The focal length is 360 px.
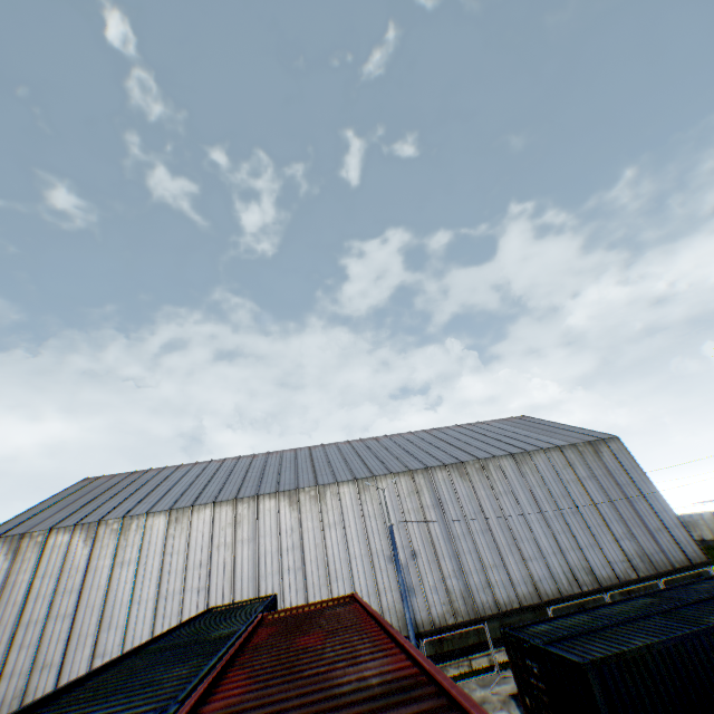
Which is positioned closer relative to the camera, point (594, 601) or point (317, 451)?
point (594, 601)

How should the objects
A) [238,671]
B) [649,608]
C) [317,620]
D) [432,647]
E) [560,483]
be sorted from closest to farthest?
[238,671], [317,620], [649,608], [432,647], [560,483]

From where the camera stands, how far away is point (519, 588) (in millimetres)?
22828

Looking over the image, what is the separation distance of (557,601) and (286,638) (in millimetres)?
23772

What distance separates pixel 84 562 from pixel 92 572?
35.6 inches

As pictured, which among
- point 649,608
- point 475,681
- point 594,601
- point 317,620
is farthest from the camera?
point 594,601

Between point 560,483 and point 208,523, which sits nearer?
point 208,523

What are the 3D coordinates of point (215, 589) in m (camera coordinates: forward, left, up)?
(21.69, 8.57, -14.13)

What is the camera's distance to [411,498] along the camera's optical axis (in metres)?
26.2

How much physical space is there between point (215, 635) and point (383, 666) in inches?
235

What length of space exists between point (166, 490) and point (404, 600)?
67.4 feet

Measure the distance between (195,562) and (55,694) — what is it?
1978cm

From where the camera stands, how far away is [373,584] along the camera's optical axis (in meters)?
22.4

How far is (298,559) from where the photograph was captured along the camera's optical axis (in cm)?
2306

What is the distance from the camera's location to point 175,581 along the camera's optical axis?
71.6 feet

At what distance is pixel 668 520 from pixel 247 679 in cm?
3382

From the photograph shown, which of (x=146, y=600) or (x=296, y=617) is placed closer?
(x=296, y=617)

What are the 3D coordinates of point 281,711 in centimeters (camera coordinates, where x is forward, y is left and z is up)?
(340, 72, -337)

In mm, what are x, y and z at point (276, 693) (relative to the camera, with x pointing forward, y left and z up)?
(3883, 880, -3658)

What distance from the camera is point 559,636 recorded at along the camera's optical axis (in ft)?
42.0

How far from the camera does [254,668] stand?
16.1ft

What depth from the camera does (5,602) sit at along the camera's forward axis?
2058 cm

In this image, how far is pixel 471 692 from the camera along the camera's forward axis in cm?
1712
